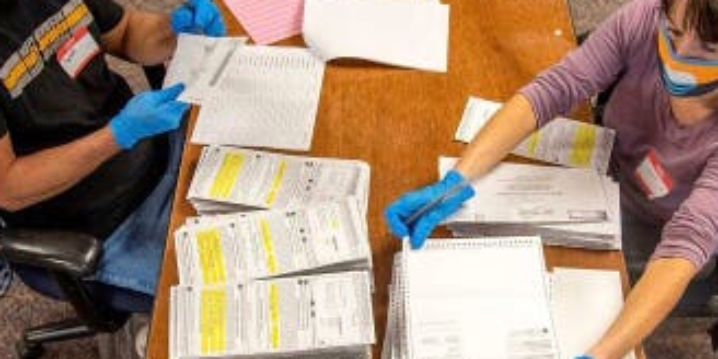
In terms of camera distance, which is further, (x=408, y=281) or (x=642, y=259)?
(x=642, y=259)

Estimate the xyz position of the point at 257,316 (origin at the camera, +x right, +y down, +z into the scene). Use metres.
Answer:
(-0.14, 0.18, 1.15)

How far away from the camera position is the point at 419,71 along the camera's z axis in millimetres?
1592

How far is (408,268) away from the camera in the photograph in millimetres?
1192

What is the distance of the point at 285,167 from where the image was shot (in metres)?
1.41

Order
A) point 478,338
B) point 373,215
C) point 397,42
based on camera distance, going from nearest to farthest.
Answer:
point 478,338 < point 373,215 < point 397,42

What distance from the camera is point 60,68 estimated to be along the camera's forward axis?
1542 millimetres

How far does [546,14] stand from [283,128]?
1.97ft

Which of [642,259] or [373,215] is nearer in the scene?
[373,215]

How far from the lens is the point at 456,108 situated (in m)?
1.54

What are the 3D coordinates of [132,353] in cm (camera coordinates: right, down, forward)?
(-52, 40, 195)

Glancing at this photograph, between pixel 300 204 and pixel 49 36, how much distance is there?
0.56m

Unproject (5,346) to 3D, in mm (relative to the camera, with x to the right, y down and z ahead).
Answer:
(-856, 406, 2073)

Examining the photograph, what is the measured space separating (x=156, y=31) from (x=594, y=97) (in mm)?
888

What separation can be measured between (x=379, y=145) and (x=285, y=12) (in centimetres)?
41

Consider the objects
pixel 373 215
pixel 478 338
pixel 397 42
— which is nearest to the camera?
pixel 478 338

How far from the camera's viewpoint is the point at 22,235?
1399 millimetres

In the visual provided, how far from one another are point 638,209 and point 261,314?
0.87 metres

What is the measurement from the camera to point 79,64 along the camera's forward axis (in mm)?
1595

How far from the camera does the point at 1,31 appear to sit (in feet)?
4.53

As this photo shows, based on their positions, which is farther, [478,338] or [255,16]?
[255,16]

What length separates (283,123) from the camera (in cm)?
149

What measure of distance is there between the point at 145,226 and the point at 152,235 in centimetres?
3
